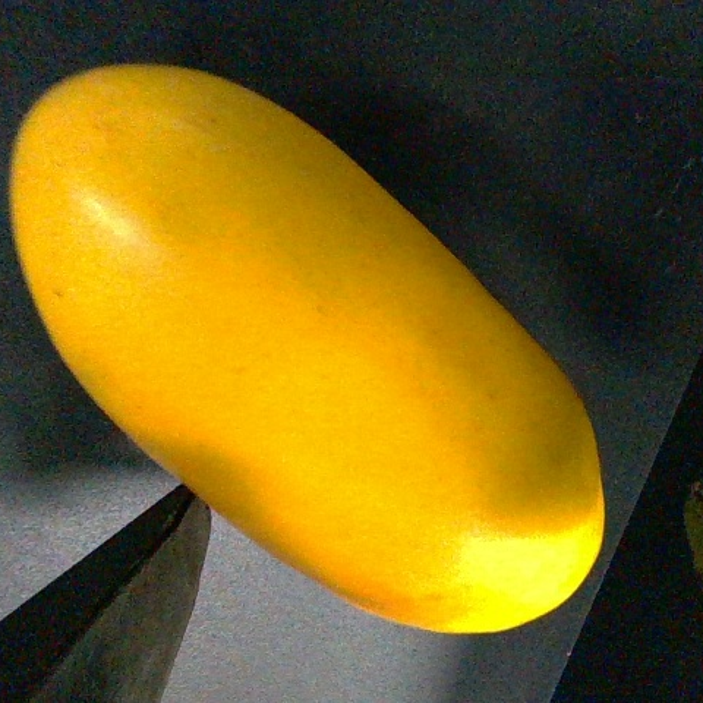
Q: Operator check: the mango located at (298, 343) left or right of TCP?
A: left
